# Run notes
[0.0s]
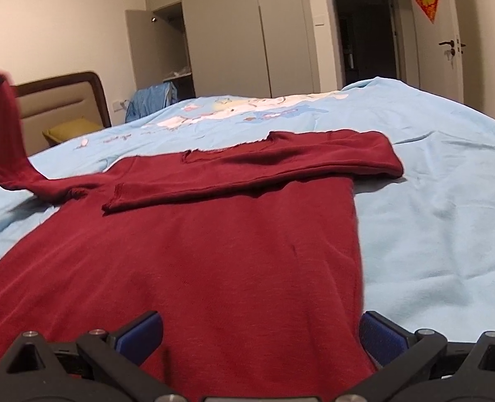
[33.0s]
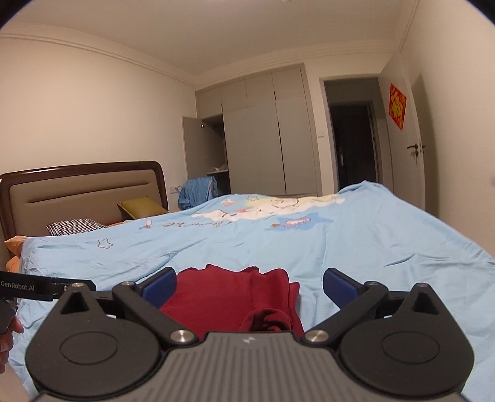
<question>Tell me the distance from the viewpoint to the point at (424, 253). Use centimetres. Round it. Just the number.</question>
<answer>42</answer>
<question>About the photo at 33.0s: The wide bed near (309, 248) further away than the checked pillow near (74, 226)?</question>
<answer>No</answer>
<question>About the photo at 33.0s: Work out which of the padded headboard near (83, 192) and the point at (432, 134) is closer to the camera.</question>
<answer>padded headboard near (83, 192)</answer>
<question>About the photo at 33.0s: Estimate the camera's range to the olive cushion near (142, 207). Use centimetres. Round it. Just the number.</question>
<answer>194</answer>
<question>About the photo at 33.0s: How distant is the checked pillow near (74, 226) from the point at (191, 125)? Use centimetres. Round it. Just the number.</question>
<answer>252</answer>
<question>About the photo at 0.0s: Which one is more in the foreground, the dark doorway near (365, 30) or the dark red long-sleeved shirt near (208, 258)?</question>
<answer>dark red long-sleeved shirt</answer>
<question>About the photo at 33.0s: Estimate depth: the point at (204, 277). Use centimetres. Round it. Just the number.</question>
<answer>44</answer>
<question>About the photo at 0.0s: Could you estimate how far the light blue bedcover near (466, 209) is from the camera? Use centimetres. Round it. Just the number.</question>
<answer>23</answer>
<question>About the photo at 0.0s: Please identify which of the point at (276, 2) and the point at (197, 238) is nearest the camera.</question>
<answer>point at (197, 238)</answer>
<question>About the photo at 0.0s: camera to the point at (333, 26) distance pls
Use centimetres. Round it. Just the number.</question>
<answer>256</answer>
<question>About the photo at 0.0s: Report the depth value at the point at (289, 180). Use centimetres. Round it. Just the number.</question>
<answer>33</answer>
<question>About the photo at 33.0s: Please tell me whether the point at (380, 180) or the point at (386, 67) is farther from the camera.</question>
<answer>point at (380, 180)</answer>
